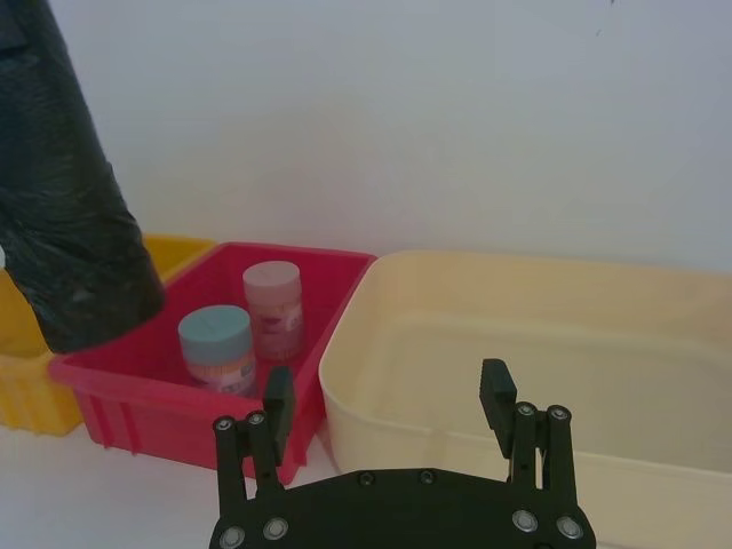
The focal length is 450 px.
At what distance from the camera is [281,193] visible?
0.54 meters

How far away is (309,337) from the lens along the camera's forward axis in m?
0.44

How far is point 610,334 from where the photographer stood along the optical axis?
0.45 metres

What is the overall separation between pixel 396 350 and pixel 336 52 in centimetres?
30.4

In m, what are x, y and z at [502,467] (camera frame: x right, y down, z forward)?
(0.069, 0.099, 0.229)

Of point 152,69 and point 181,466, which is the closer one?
point 181,466

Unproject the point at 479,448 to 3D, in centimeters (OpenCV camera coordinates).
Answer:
(5.6, 8.8, 22.5)

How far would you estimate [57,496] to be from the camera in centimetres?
28.9

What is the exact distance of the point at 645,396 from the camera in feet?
1.24

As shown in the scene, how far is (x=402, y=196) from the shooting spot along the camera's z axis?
1.651 feet

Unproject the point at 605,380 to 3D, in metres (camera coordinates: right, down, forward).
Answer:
(0.210, 0.093, 0.394)

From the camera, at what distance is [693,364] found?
0.41 metres

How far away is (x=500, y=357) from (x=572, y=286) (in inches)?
4.12

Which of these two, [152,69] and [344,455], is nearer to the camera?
[344,455]

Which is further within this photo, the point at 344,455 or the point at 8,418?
the point at 8,418

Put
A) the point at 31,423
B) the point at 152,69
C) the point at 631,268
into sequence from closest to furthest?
the point at 31,423 → the point at 631,268 → the point at 152,69

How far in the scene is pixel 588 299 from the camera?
0.44 meters

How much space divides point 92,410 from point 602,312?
1.459 ft

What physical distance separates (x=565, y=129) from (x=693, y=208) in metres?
0.14

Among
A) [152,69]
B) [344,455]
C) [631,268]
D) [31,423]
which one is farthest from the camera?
[152,69]

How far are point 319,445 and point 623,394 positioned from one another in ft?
0.85

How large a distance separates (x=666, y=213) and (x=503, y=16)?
24.4 centimetres

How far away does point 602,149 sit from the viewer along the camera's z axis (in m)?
0.43
